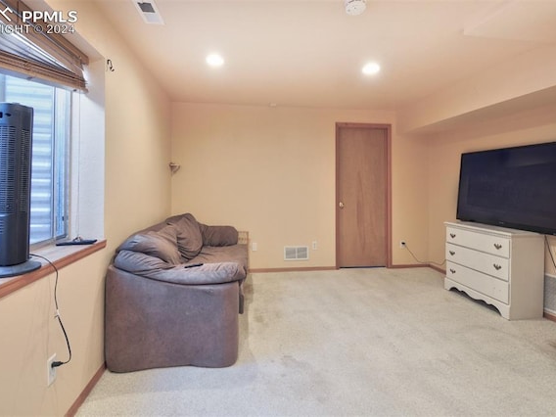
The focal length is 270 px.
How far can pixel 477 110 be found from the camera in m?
2.77

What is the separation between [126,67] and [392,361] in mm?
2928

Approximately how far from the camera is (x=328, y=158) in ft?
13.2

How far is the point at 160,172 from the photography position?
3062 millimetres

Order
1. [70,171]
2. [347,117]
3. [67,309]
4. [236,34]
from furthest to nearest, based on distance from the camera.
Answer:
[347,117] → [236,34] → [70,171] → [67,309]

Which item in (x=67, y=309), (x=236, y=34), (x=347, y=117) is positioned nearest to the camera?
(x=67, y=309)

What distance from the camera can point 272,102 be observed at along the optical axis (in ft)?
12.0

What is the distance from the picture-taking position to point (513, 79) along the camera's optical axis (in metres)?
2.41

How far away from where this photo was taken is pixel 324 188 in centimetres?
404

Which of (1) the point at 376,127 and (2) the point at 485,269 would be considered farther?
(1) the point at 376,127

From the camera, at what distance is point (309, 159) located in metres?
4.00

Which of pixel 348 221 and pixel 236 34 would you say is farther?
pixel 348 221

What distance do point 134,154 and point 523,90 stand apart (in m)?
3.30

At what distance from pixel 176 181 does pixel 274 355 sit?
267 centimetres

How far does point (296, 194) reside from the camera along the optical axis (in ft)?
13.1

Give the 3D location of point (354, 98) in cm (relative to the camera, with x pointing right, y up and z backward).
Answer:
(99, 142, -353)

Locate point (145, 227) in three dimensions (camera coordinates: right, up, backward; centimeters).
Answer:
(-127, -18, -253)

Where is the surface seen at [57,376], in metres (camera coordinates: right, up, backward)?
(-1.07, -0.82, -1.27)

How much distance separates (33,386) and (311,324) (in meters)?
1.90

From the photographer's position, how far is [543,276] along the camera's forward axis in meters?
2.65

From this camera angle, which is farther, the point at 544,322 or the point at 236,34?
the point at 544,322

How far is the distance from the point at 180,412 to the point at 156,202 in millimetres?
2042

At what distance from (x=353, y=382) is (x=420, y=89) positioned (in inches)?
124
